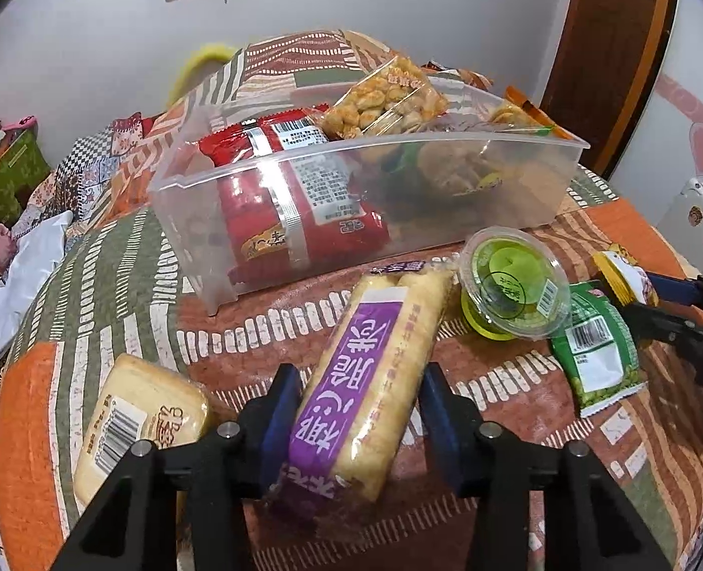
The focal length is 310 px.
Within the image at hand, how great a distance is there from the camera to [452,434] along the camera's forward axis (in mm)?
74

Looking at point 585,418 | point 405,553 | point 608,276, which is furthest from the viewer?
point 608,276

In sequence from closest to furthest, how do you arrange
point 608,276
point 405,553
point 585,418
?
point 405,553 < point 585,418 < point 608,276

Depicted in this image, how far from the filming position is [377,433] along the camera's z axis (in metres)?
0.09

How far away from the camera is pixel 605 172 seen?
0.92m

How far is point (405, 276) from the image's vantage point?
129 millimetres

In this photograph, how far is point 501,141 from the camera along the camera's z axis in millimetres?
133

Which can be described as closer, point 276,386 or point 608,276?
point 276,386

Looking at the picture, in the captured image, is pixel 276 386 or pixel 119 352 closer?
pixel 276 386

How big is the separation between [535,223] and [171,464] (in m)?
0.25

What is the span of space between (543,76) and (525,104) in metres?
2.32

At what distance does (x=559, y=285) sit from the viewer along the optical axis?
0.12m

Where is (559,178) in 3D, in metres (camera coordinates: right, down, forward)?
(0.142, -0.075, 0.167)

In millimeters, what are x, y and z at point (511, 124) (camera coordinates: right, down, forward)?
(103, -105, 160)

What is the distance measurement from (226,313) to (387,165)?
4.20 inches

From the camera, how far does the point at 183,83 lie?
3.359ft

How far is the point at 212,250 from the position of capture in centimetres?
12.9

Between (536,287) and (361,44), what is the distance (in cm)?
65.7

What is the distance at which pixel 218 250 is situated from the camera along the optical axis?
131mm

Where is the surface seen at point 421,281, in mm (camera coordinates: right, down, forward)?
(29, -2, 125)

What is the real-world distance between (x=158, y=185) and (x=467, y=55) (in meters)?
1.98

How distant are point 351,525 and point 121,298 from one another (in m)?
0.17

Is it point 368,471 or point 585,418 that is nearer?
point 368,471
